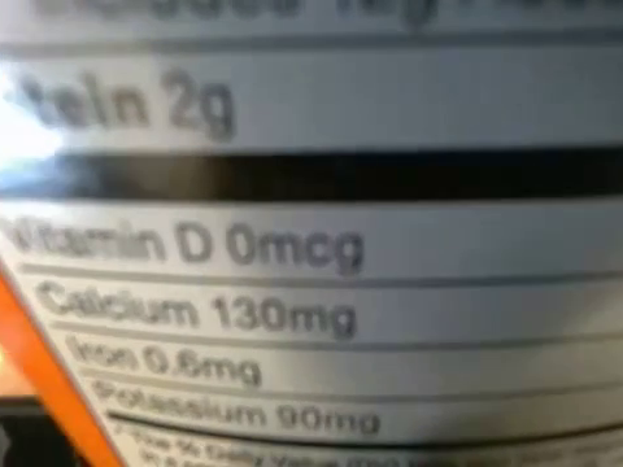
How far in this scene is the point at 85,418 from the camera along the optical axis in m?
0.036

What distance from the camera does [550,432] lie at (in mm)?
33

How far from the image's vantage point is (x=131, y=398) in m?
0.036

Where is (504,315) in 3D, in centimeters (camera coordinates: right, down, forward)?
(1.4, 0.6, 2.8)

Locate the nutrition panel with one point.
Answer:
[308, 260]

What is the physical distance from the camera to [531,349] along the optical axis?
0.097 feet

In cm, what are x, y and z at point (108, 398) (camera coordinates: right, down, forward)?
(-1.7, 1.4, 3.7)

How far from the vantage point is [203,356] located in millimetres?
33

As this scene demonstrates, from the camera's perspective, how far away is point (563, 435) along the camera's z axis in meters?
0.034

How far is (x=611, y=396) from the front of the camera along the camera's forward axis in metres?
0.031

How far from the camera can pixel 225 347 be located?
1.26 inches

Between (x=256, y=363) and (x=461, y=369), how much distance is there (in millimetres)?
16

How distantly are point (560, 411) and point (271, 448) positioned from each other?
0.080 feet

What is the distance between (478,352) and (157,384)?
0.084ft

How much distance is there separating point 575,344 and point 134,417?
36mm
